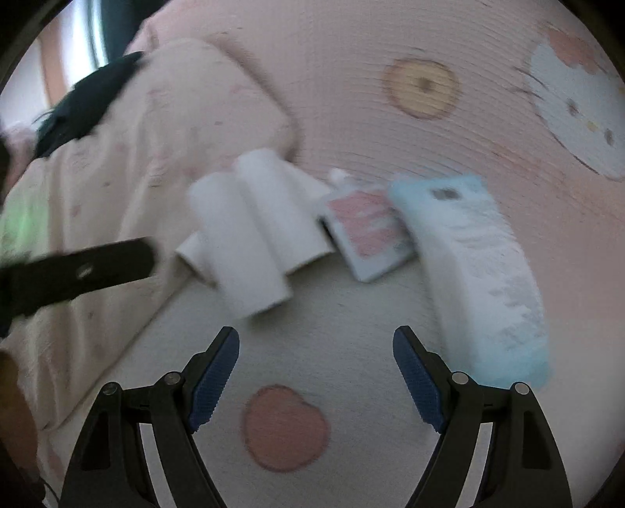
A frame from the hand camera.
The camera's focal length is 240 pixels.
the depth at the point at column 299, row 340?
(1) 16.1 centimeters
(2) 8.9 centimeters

1

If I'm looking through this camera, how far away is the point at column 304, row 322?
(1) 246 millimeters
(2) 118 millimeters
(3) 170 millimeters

3

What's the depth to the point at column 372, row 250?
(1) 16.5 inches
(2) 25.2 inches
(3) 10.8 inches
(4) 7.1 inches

4

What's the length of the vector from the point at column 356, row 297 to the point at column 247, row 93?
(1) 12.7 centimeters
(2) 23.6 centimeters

2

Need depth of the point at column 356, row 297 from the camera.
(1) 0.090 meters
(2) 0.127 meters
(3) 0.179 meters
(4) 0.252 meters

3

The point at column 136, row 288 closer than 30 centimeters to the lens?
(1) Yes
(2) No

1

